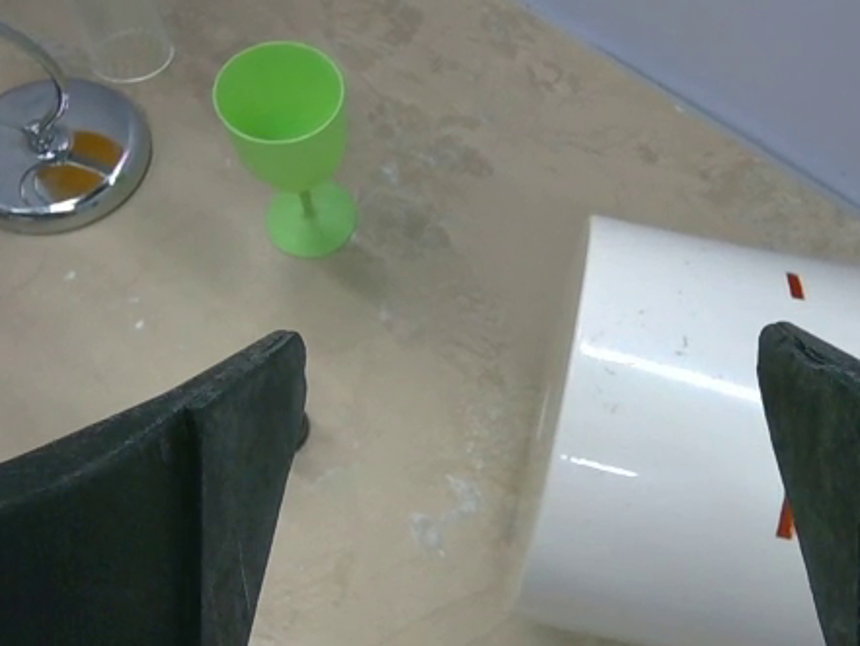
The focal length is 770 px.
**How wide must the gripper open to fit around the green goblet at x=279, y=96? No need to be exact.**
roughly 0.07m

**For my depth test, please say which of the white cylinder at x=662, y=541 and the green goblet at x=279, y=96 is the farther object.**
the green goblet

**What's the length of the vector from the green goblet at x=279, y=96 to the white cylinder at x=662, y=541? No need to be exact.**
roughly 0.39m

